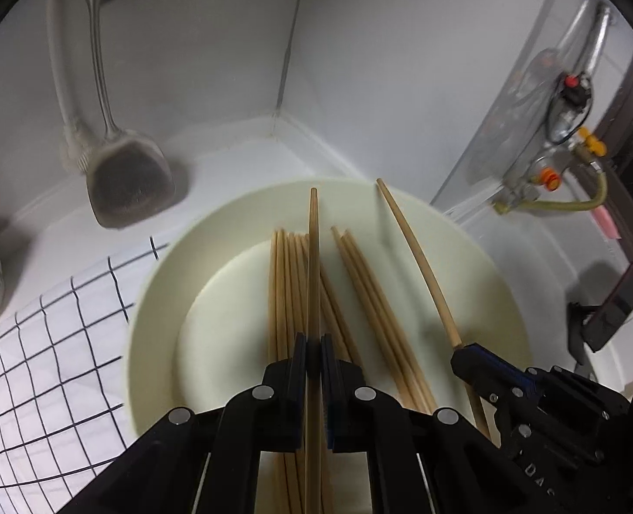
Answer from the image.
dist point (173, 90) to the metal spatula @ (128, 179) = 127 millimeters
Distance (the cream basin @ (156, 297), point (219, 136)) = 266 millimeters
the cream basin @ (156, 297) depth estimate = 140 millimeters
closer to viewer point (159, 263) vs the metal spatula @ (128, 179) = point (159, 263)
extra camera distance point (519, 202) compared to point (173, 90) = 117 millimeters
